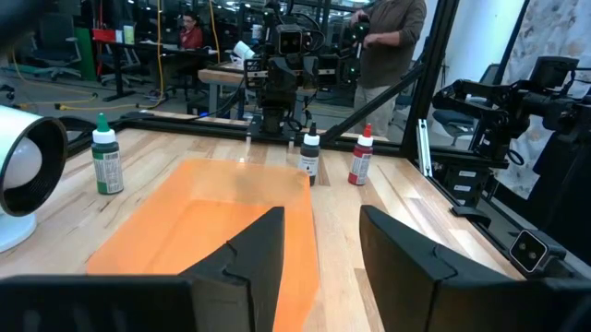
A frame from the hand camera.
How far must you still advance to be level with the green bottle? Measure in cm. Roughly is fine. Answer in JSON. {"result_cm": 33}
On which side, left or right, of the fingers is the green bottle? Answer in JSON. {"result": "left"}
